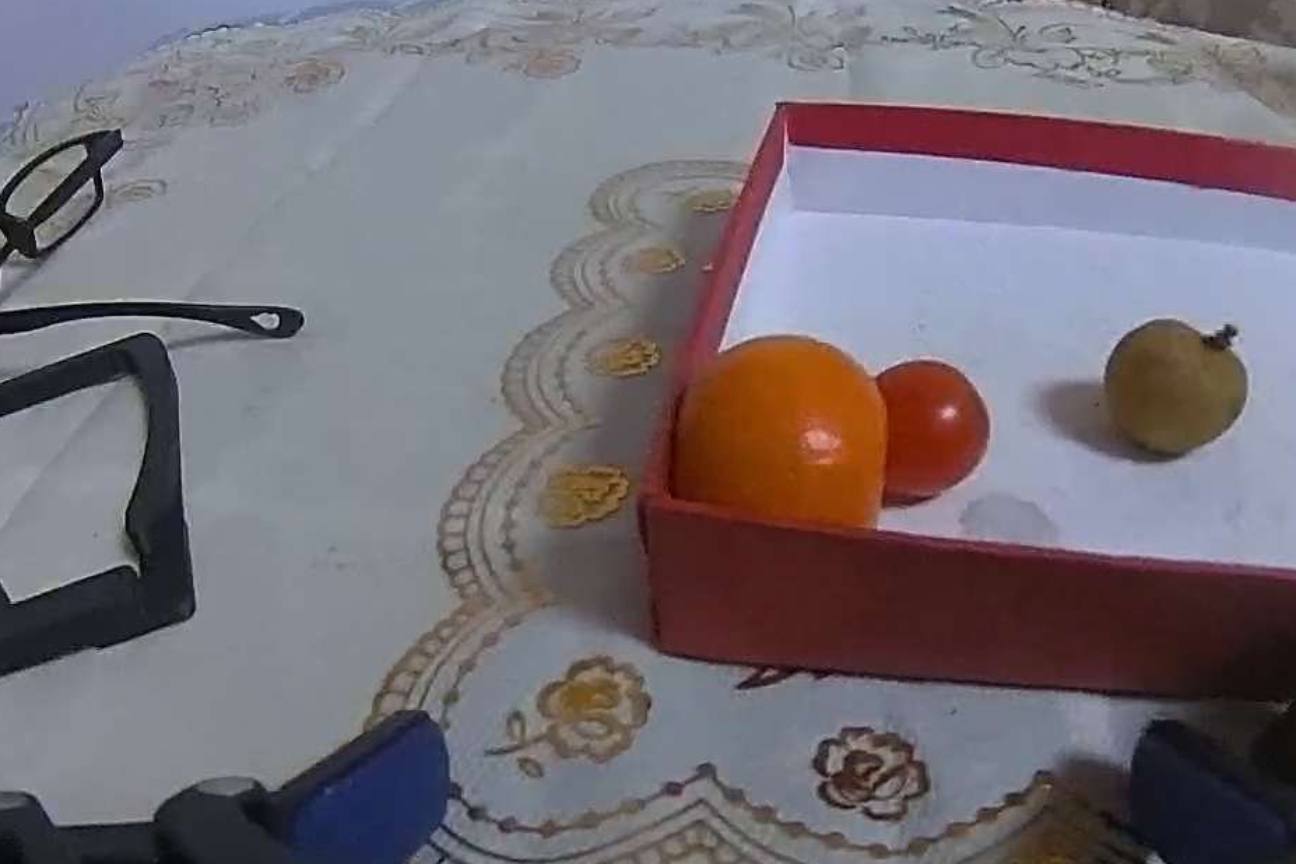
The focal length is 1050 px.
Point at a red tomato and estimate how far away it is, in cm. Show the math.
Pixel: (940, 421)
Opposite edges: (930, 360), (939, 493)
Size in pixels = sqrt((939 - 930)^2 + (493 - 360)^2) = 133 px
Actual size: about 2.5 cm
Distance from the camera = focal length * actual size / size in pixels = 1050 * 2.5 / 133 = 19.7 cm
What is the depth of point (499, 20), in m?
0.515
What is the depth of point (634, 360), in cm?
24.3
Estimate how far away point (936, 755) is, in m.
0.155
